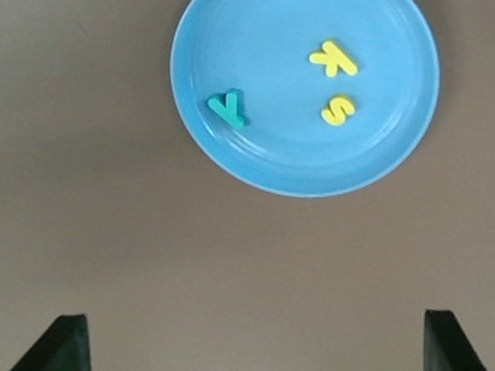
### Is the gripper going to be short of the blue plate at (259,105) even after moving 640mm in the direction it points? Return a boolean.
False

### Based on the wrist camera, what up or down move of the end effector aligns it with the blue plate?
39mm up.

### Is the blue plate to the gripper's left or to its right?
Left.

